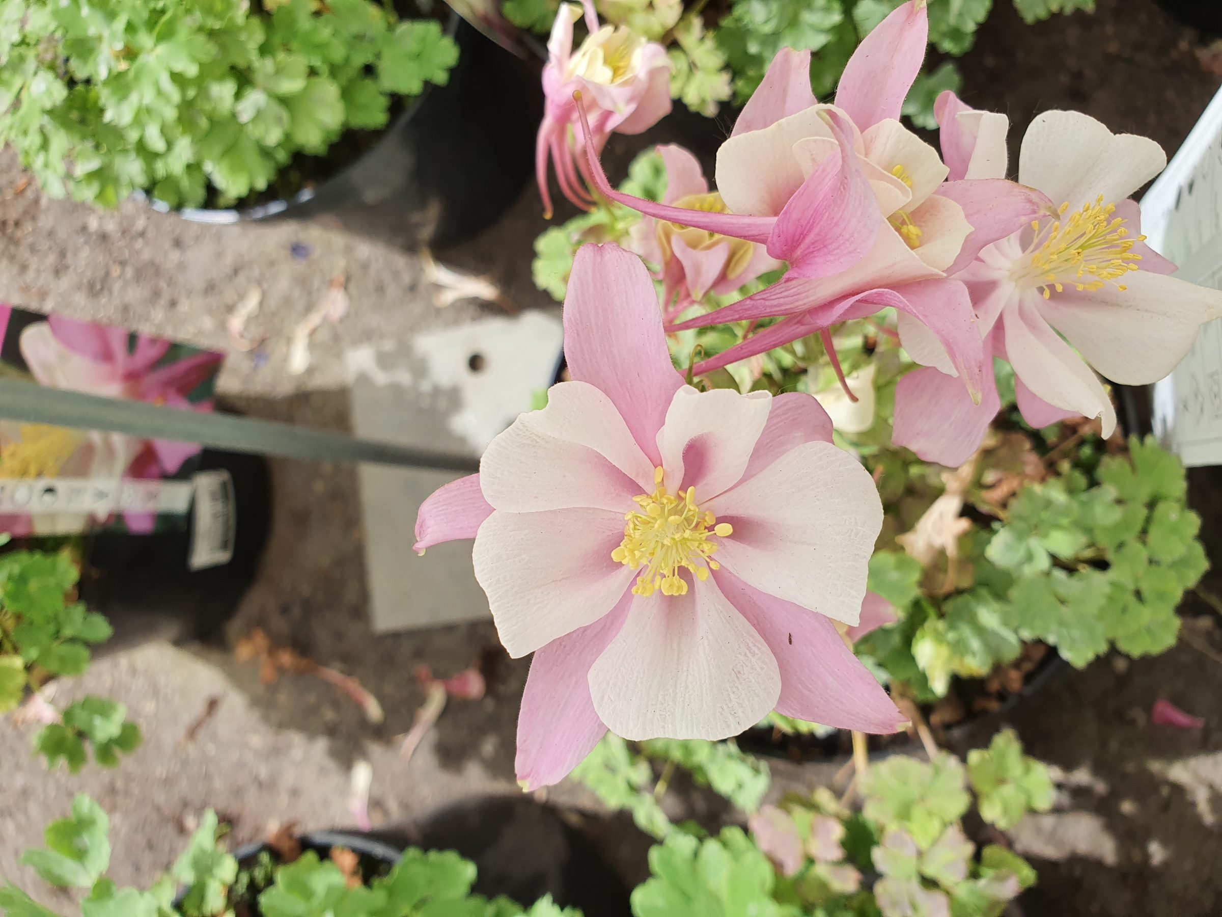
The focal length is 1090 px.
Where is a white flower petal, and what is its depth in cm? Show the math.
Location: (685, 670)
Opposite edges: (591, 680), (775, 661)
Apparent span = sqrt((775 - 591)^2 + (680 - 661)^2) = 185 px
True span: about 2.9 cm
Depth = focal length * true span / apparent span = 1090 * 2.9 / 185 = 17.1 cm
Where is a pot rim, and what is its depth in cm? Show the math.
Location: (301, 194)
Opposite edges: (188, 221), (462, 21)
Apparent span = sqrt((462 - 188)^2 + (221 - 21)^2) = 339 px
True span: about 11.7 cm
Depth = focal length * true span / apparent span = 1090 * 11.7 / 339 = 37.6 cm
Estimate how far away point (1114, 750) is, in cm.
40.3
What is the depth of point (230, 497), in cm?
44.4
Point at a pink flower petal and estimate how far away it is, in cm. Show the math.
Location: (621, 340)
Opposite edges: (591, 245), (658, 462)
Apparent span = sqrt((658 - 591)^2 + (462 - 245)^2) = 227 px
True span: about 3.6 cm
Depth = focal length * true span / apparent span = 1090 * 3.6 / 227 = 17.3 cm
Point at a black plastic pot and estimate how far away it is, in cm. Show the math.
Location: (431, 157)
Opposite edges: (188, 219), (540, 95)
Apparent span = sqrt((540 - 188)^2 + (219 - 95)^2) = 373 px
True span: about 14.1 cm
Depth = focal length * true span / apparent span = 1090 * 14.1 / 373 = 41.2 cm
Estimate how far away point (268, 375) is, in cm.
48.2
